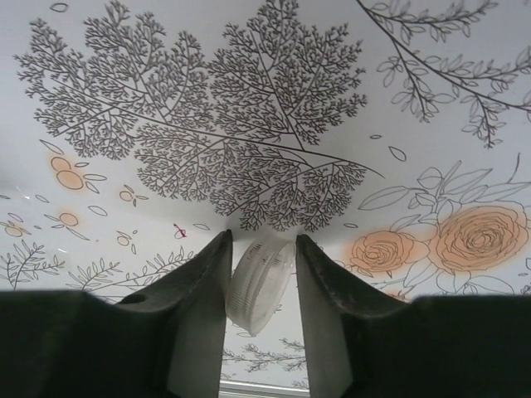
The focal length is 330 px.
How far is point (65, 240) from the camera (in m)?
0.16
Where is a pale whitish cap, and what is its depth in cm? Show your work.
Pixel: (266, 265)
Opposite edges: (239, 325), (279, 238)
Apparent size = √((279 - 239)² + (325 - 238)²) = 96 px
Physical size ≈ 4.1 cm
Depth = focal length · physical size / apparent size = 330 · 4.1 / 96 = 14.1 cm
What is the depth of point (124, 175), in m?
0.14
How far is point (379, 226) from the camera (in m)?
0.14
